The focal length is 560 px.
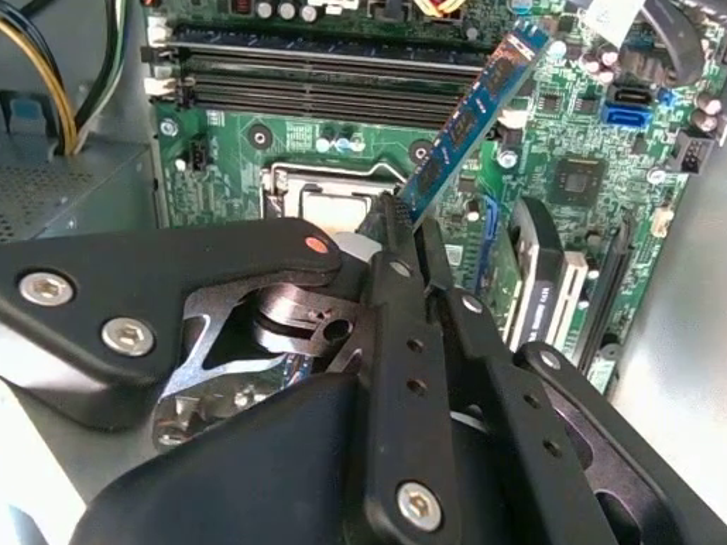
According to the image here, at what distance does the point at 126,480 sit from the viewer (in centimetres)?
6.2

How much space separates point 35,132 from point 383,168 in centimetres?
17.9

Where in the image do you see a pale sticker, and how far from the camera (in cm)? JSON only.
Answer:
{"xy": [617, 2], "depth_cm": 15.5}

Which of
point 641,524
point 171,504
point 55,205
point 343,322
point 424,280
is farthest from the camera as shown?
point 55,205

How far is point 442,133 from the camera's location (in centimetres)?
16.5

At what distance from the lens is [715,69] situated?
0.226m

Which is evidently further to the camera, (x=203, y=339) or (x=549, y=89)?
(x=549, y=89)

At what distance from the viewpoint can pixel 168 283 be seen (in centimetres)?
8.7

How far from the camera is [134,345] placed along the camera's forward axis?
7.4 centimetres

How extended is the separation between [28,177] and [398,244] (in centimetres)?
18.7

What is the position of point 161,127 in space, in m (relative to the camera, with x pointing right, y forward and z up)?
(-0.095, 0.263, 0.069)

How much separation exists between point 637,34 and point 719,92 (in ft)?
0.147

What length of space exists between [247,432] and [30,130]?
275 mm

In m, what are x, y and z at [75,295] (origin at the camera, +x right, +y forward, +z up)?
(-0.039, 0.076, -0.003)

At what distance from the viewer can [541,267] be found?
205 mm

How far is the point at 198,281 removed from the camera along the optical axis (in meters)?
0.091

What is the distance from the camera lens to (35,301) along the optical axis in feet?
0.236

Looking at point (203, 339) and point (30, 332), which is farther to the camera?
point (203, 339)
